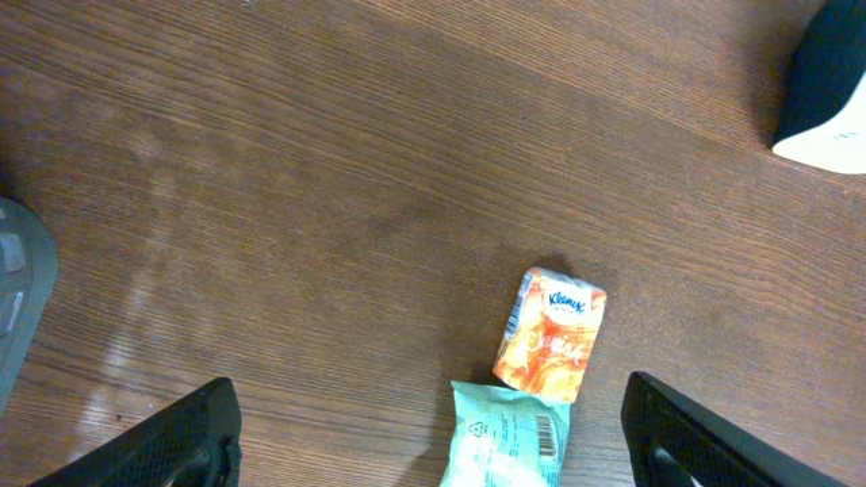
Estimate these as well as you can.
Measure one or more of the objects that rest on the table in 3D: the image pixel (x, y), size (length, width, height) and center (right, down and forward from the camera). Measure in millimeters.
- orange tissue packet: [554, 323], [77, 55, 30], [73, 58, 288] mm

